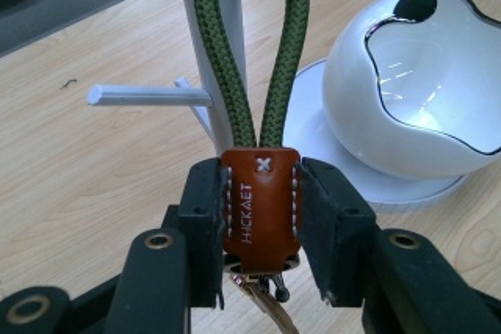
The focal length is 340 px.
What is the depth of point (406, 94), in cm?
27.0
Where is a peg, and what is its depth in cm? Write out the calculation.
Pixel: (149, 98)
Endpoints: (88, 94), (210, 97)
Size in the image = sqrt((210 - 88)^2 + (97 - 94)^2) = 122 px
Actual size ≈ 4.8 cm
Depth = focal length * actual size / size in the image = 340 * 4.8 / 122 = 13.4 cm
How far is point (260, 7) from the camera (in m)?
0.41
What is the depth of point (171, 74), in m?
0.36
